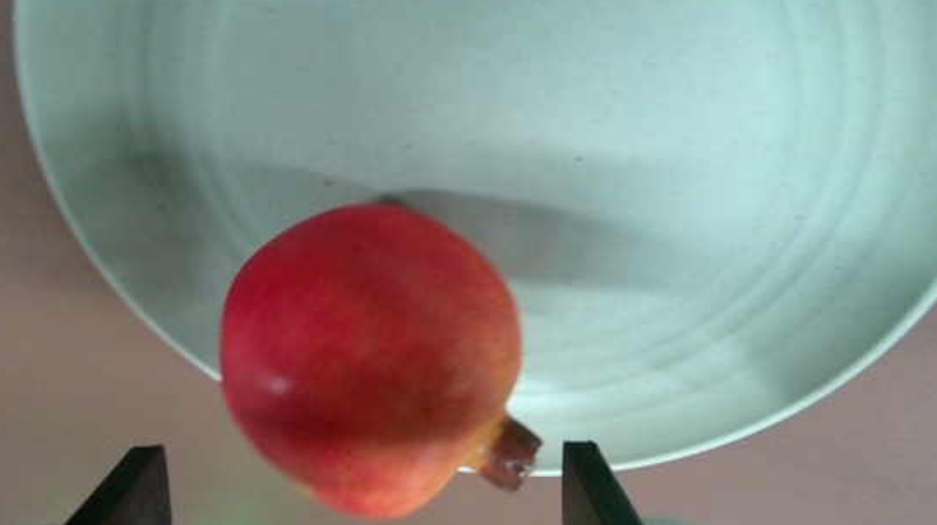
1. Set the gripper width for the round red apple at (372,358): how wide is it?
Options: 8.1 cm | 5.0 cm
8.1 cm
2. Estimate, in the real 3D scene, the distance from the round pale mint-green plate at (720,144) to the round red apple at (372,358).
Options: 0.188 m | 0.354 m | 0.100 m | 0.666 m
0.100 m
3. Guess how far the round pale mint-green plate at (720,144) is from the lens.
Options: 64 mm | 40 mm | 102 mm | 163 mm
163 mm
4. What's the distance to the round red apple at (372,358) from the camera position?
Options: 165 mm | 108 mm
165 mm
